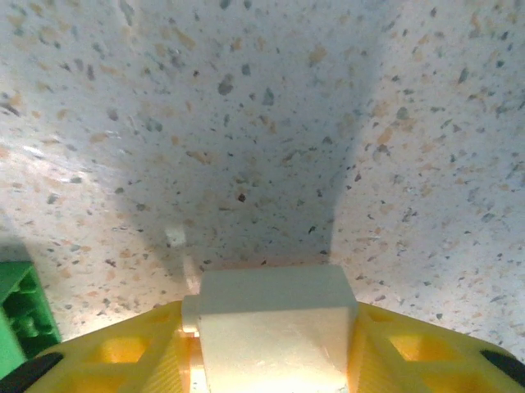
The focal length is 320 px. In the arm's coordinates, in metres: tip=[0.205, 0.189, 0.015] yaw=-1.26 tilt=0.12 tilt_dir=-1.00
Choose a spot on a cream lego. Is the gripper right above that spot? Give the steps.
Cream lego: pixel (271, 311)
Going straight down, the gripper lands at: (268, 318)
Offset right in the image ~ -0.001 m
Offset up in the image ~ 0.013 m
Image right, in the arm's axes = (cos(yaw), sin(yaw)) = (cos(-1.26), sin(-1.26)) = (0.306, -0.952)
Image up, in the arm's axes = (-sin(yaw), cos(yaw)) = (0.952, 0.306)
Move = offset right * image right + offset up * image up = -0.001 * (0.306, -0.952) + 0.013 * (0.952, 0.306) = (0.012, 0.005) m
New position = tip + move = (0.205, 0.189) + (0.012, 0.005) = (0.217, 0.194) m
Distance to move = sqrt(0.012**2 + 0.005**2) = 0.013 m
Lined up (within 0.02 m)? 0.013 < 0.02, so yes
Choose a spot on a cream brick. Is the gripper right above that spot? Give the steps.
Cream brick: pixel (271, 327)
Going straight down, the gripper lands at: (268, 318)
Offset right in the image ~ 0.000 m
Offset up in the image ~ 0.009 m, after correcting for the viewing angle (in raw pixels, the point is below the landing spot)
Image right, in the arm's axes = (cos(yaw), sin(yaw)) = (cos(-1.26), sin(-1.26)) = (0.306, -0.952)
Image up, in the arm's axes = (-sin(yaw), cos(yaw)) = (0.952, 0.306)
Move = offset right * image right + offset up * image up = 0.000 * (0.306, -0.952) + 0.009 * (0.952, 0.306) = (0.009, 0.003) m
New position = tip + move = (0.205, 0.189) + (0.009, 0.003) = (0.214, 0.192) m
Distance to move = sqrt(0.009**2 + 0.003**2) = 0.009 m
Lined up (within 0.02 m)? 0.009 < 0.02, so yes
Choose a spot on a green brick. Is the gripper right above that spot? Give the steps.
Green brick: pixel (20, 315)
Going straight down, the gripper lands at: (268, 318)
Offset right in the image ~ -0.064 m
Offset up in the image ~ 0.009 m
Image right, in the arm's axes = (cos(yaw), sin(yaw)) = (cos(-1.26), sin(-1.26)) = (0.306, -0.952)
Image up, in the arm's axes = (-sin(yaw), cos(yaw)) = (0.952, 0.306)
Move = offset right * image right + offset up * image up = -0.064 * (0.306, -0.952) + 0.009 * (0.952, 0.306) = (-0.011, 0.064) m
New position = tip + move = (0.205, 0.189) + (-0.011, 0.064) = (0.194, 0.253) m
Distance to move = sqrt((-0.011)**2 + 0.064**2) = 0.065 m
Lined up (within 0.02 m)? 0.065 >= 0.02, so no
